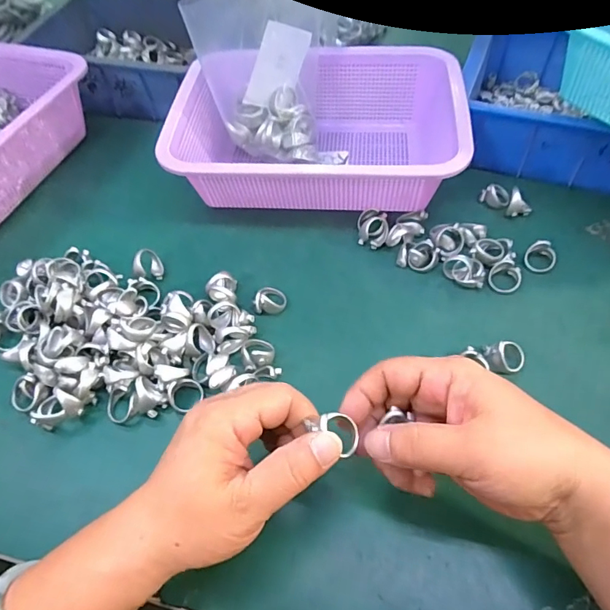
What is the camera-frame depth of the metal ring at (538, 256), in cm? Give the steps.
Edge pixels: (523, 257), (556, 257)
Actual span parallel to the image plane ≈ 2.8 cm
Span in pixels = 556 - 523 = 33 px
Focal length ≈ 450 px
Depth = focal length · actual span / span in pixels = 450 · 2.8 / 33 = 38.2 cm
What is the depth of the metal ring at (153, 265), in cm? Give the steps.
Edge pixels: (132, 267), (164, 267)
Actual span parallel to the image plane ≈ 2.8 cm
Span in pixels = 164 - 132 = 32 px
Depth = focal length · actual span / span in pixels = 450 · 2.8 / 32 = 39.4 cm
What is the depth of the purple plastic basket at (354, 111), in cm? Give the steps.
Edge pixels: (156, 143), (474, 143)
Actual span parallel to the image plane ≈ 30.9 cm
Span in pixels = 474 - 156 = 318 px
Depth = focal length · actual span / span in pixels = 450 · 30.9 / 318 = 43.7 cm
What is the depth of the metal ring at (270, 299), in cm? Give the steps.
Edge pixels: (253, 301), (287, 301)
Actual span parallel to the image plane ≈ 2.8 cm
Span in pixels = 287 - 253 = 34 px
Depth = focal length · actual span / span in pixels = 450 · 2.8 / 34 = 37.1 cm
